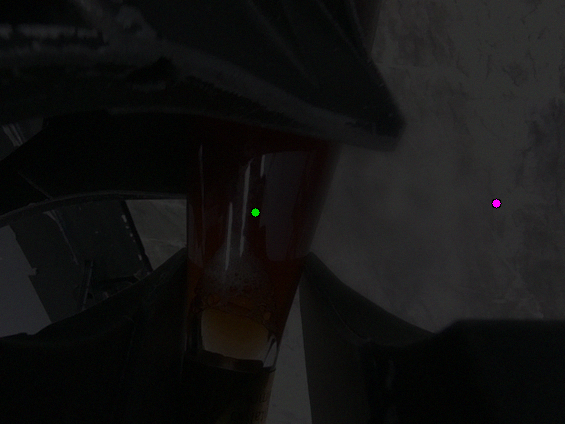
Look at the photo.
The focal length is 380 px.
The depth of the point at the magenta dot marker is 27.9 cm.
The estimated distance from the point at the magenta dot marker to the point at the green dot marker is 23.1 cm.
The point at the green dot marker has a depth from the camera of 11.1 cm.
